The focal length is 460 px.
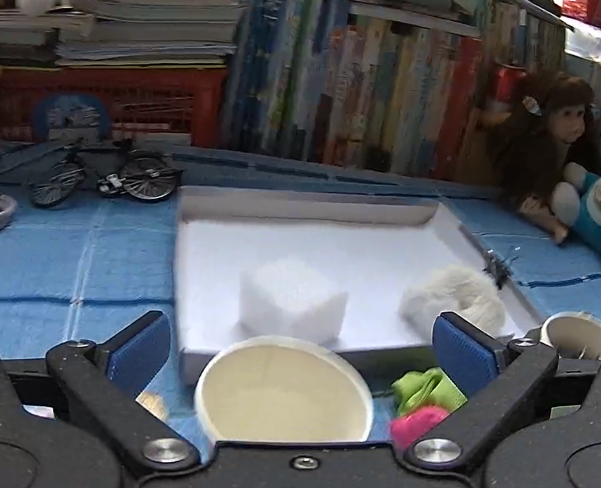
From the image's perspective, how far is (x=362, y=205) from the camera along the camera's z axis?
50.4 cm

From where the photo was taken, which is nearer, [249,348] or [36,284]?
[249,348]

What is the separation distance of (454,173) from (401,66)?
0.187m

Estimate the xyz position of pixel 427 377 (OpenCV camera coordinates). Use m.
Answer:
(0.081, 0.087, 0.281)

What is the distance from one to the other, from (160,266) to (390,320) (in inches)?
7.85

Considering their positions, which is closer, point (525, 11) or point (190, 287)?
point (190, 287)

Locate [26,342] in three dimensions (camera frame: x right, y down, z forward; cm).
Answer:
(-19.4, 7.4, 28.1)

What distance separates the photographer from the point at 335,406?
0.209 meters

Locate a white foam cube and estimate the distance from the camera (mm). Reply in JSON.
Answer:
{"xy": [293, 301], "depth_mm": 312}

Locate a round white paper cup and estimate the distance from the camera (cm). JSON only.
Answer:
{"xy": [283, 397], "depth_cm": 22.0}

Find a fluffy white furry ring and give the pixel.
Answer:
(456, 298)

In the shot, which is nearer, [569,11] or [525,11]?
[525,11]

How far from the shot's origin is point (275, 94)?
56.3 centimetres

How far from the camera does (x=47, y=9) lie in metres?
0.388

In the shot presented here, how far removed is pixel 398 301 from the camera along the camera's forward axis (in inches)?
15.86

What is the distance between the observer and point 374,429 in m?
0.281

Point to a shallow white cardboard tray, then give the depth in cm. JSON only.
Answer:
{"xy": [308, 206], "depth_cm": 49.0}

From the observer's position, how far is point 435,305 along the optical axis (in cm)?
35.4

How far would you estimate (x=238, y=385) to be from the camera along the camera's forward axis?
21.0 cm

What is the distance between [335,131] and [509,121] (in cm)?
25.8

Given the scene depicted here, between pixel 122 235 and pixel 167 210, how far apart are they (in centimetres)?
7.7
